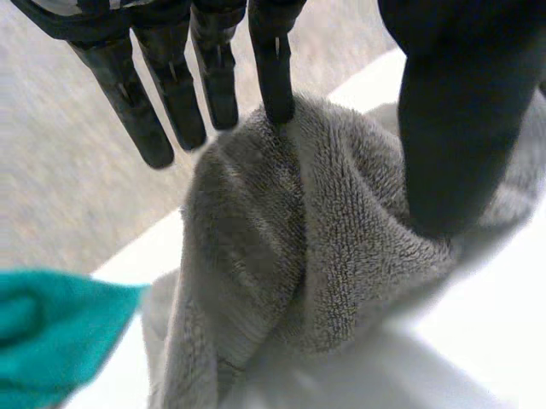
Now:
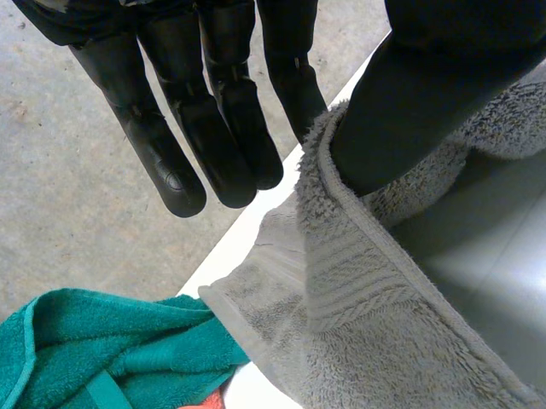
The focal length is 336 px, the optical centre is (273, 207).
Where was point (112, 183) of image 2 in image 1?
[20, 176]
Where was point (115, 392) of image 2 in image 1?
out of view
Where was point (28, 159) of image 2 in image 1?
out of view
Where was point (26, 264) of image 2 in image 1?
out of view
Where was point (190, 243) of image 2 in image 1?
[90, 249]
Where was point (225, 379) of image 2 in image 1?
[61, 398]
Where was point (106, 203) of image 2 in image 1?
[8, 194]
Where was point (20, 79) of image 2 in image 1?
out of view
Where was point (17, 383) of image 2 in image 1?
out of view
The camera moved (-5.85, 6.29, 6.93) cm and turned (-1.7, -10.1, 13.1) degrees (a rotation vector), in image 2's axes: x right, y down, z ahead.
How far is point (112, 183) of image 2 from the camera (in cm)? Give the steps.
Same point in image 1: (20, 176)
Lens distortion: small
Corrected for the turn = (20, 176) rotated by (1.7, 10.1, -13.1) degrees = (101, 216)
Parallax in y = 216 - 183 = 33 px
Pixels from centre = 216 - 207 = 9 px
Depth = (focal length * move down - pixels from centre * move ahead) / parallax = (336 * 6.29 - 9 * 6.93) / 33 = (2113.44 - 62.37) / 33 = 2051.07 / 33 = 62.2 cm
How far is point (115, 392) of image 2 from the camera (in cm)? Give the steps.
Same point in image 1: out of view, so can't triangulate
Estimated depth ≈ 25.8 cm
